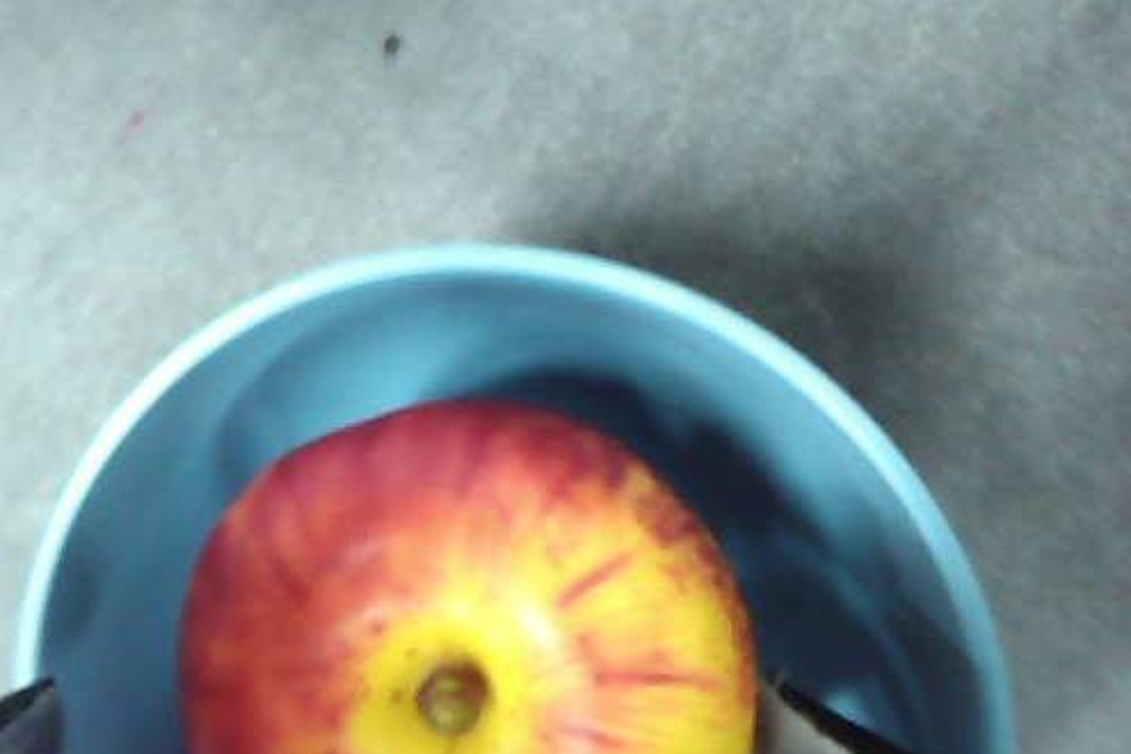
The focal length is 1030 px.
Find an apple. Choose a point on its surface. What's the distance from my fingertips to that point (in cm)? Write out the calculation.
Where the fingertips would meet: pixel (417, 704), depth ≈ 13.4 cm
Apple: pixel (469, 652), depth ≈ 11.7 cm
Ahead = object depth - fingertip depth = 11.7 - 13.4 = -1.7 cm
Right of the fingertips ≈ 0.6 cm
Down from the fingertips ≈ -0.9 cm
Total distance = sqrt(ahead^2 + right^2 + down^2) = sqrt((-1.7)^2 + 0.6^2 + (-0.9)^2) = 2.0 cm
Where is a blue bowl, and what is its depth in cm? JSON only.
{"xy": [864, 599], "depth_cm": 13.3}
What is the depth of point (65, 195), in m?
0.195
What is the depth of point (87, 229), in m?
0.195
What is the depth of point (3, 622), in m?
0.208
